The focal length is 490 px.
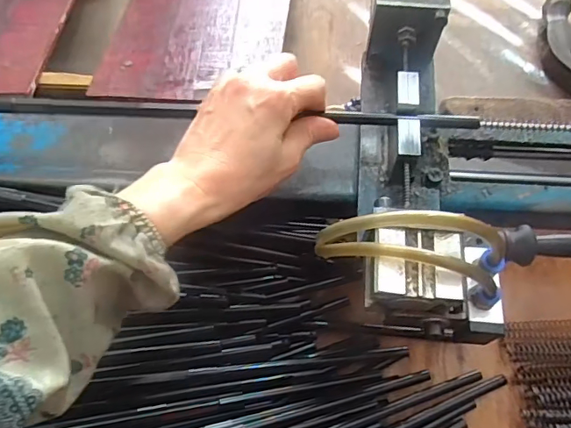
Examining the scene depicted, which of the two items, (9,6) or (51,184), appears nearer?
(51,184)

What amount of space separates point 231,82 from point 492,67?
359 mm

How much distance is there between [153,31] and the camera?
0.491 metres

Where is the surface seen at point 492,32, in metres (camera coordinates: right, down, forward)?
(0.233, -0.205, 0.557)

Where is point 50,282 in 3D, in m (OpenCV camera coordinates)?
(-0.106, 0.031, 0.221)

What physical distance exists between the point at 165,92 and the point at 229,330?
0.215 metres

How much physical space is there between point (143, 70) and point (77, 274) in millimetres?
283

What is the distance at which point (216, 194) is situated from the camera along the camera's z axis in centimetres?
28.9

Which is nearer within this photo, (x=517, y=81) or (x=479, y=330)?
(x=479, y=330)

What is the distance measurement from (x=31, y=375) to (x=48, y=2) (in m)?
0.461

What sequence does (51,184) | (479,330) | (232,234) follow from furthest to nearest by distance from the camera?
1. (232,234)
2. (51,184)
3. (479,330)

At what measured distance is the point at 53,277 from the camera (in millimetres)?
221

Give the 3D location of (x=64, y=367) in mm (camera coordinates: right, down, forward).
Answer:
(-98, 68, 216)

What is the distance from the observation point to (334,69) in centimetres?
54.5

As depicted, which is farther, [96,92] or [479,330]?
[96,92]

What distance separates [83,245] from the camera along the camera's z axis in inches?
8.87

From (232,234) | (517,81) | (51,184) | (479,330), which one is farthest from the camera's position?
(517,81)

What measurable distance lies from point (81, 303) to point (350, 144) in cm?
24.7

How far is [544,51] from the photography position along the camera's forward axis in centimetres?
53.5

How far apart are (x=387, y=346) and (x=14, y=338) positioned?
295mm

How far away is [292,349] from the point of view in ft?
1.343

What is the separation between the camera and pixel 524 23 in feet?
1.826

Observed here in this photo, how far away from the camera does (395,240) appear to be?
28.7cm
